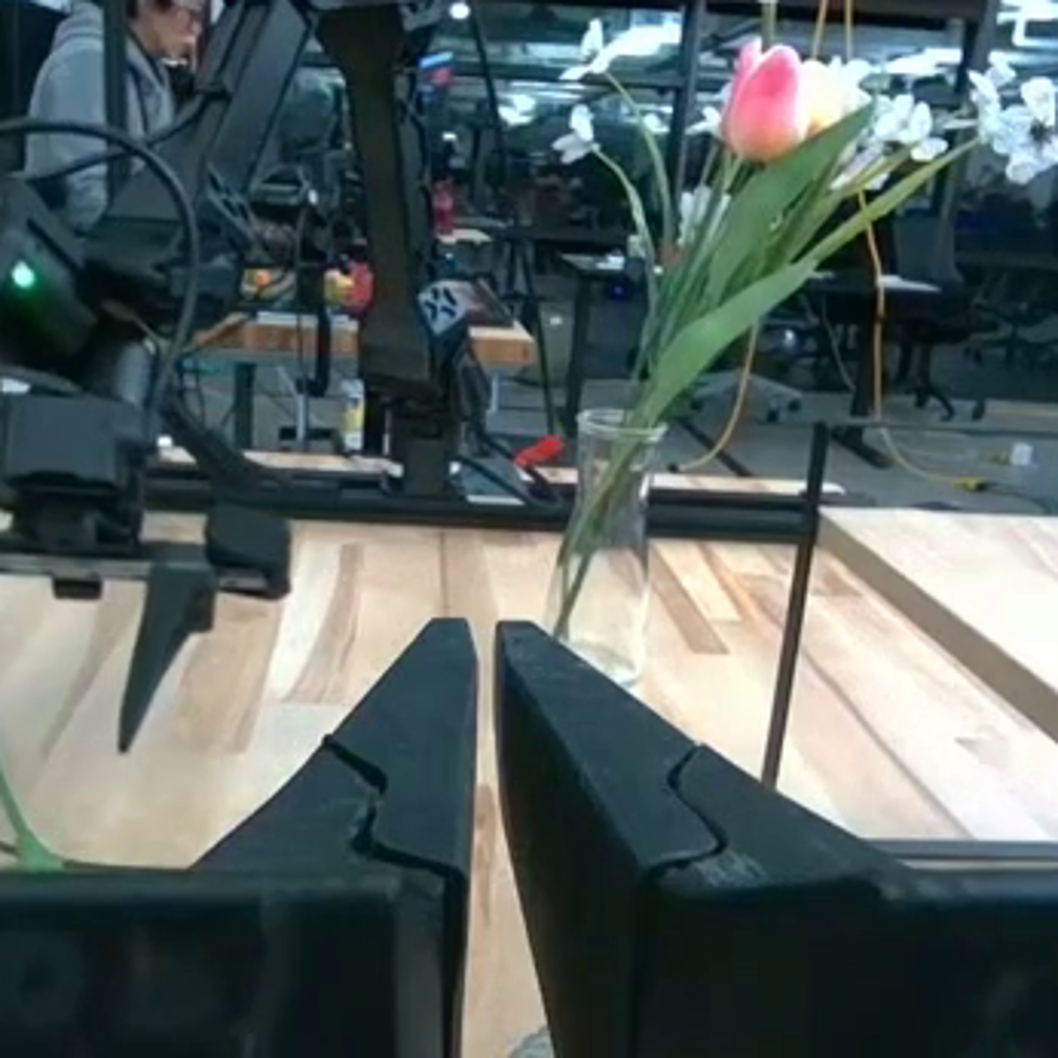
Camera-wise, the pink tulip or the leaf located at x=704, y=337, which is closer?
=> Should be the pink tulip.
